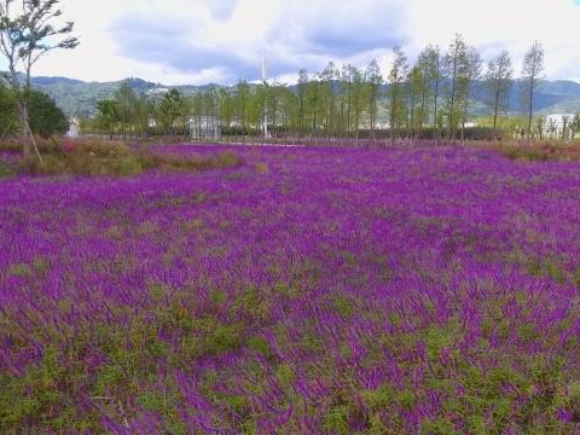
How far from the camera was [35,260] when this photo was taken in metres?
4.85

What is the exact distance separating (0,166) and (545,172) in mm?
19668

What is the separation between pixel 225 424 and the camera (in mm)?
2188

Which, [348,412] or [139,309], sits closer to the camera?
[348,412]

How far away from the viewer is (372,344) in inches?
109

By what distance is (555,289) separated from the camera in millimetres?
3599

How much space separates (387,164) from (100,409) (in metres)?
17.6

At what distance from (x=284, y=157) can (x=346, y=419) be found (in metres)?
21.7

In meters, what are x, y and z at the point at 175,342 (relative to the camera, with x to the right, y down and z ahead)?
(-0.85, 0.93, 3.21)

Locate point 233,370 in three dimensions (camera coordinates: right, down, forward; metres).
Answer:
(-0.38, 1.05, 2.94)

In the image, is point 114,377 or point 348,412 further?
point 114,377

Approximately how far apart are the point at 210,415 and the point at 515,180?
1220 cm

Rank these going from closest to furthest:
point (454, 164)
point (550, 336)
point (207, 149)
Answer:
point (550, 336), point (454, 164), point (207, 149)

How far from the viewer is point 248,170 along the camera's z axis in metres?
15.9

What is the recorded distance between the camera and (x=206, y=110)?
7865cm

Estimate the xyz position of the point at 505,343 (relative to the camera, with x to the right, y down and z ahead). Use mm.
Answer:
(1337, 782, 2602)

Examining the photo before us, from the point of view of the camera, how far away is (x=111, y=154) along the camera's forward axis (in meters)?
19.7

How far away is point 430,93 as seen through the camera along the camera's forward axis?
45.9 m

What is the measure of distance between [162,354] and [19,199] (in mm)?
7745

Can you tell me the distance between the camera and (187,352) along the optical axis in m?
3.13

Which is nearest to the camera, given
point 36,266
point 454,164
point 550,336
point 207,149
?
point 550,336

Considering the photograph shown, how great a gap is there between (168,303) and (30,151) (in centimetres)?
2033
